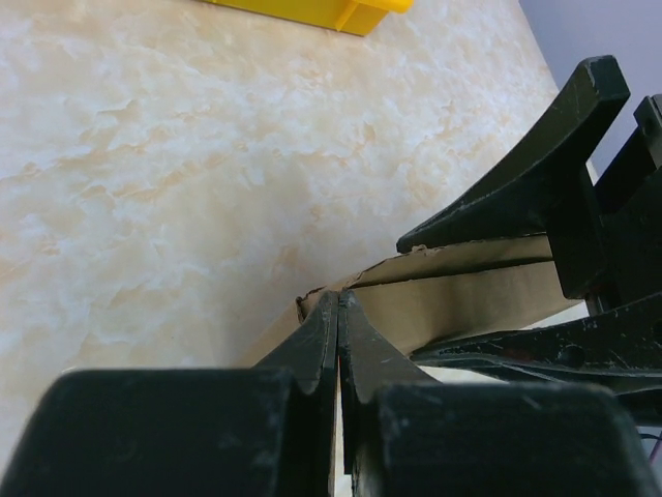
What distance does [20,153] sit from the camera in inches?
9.42

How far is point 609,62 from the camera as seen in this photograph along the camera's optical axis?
136mm

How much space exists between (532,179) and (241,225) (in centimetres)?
20.1

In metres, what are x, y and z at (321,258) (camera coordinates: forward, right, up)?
(0.326, -0.012, -0.007)

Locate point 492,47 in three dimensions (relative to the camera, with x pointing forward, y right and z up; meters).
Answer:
(0.572, 0.224, 0.288)

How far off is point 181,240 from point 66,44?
155 millimetres

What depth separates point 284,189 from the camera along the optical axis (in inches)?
12.85

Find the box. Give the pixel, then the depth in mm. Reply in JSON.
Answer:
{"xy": [465, 300], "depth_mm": 202}

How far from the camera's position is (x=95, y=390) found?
0.110 feet

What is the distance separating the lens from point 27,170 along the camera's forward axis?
0.239 m

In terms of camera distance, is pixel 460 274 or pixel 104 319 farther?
pixel 104 319

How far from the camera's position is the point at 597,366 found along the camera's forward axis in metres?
0.127

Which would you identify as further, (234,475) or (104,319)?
(104,319)

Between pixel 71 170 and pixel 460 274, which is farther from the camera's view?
pixel 71 170

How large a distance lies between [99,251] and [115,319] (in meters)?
0.043

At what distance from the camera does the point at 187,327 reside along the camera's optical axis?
0.260 m

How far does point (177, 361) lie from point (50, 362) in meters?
0.066

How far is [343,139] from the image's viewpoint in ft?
1.230
